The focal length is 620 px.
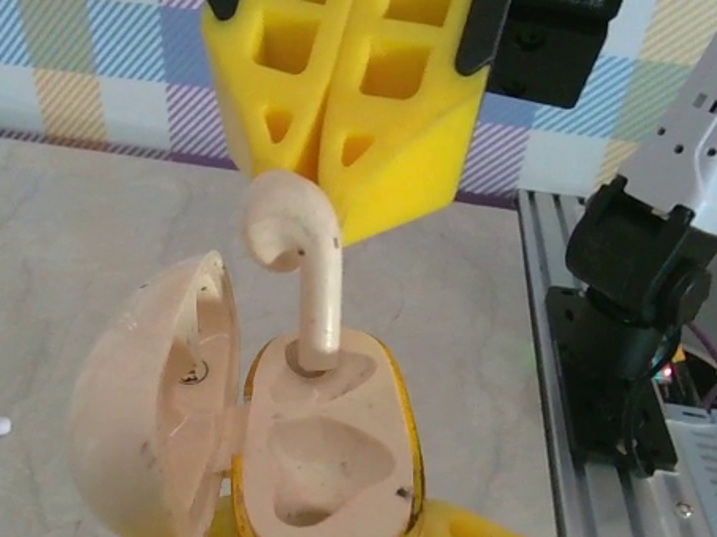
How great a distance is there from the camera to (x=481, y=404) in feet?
1.501

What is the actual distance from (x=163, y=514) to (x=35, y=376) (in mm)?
439

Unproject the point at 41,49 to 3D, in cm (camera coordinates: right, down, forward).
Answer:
(-38.9, -26.8, 76.1)

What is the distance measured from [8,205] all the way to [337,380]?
0.659 metres

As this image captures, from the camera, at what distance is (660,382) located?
19.60 inches

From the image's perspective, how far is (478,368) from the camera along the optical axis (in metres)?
0.492

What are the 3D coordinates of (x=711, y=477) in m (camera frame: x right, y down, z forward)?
(0.239, 0.142, 0.420)

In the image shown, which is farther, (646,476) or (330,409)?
(646,476)

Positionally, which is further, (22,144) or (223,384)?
(22,144)

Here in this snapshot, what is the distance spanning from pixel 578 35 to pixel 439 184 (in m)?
0.066

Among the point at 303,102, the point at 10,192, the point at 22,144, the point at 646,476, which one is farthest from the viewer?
the point at 22,144

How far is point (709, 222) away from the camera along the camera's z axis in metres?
0.393

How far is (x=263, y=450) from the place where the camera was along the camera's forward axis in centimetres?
7.4

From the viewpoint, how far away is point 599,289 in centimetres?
43.3

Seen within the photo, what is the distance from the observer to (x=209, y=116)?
779 millimetres

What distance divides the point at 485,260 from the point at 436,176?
52.6cm

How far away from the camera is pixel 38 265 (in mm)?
550

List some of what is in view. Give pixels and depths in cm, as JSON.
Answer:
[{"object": "cream charging case", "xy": [317, 474], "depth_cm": 7.3}, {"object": "cream-white earbud", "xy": [293, 236], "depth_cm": 9.0}]
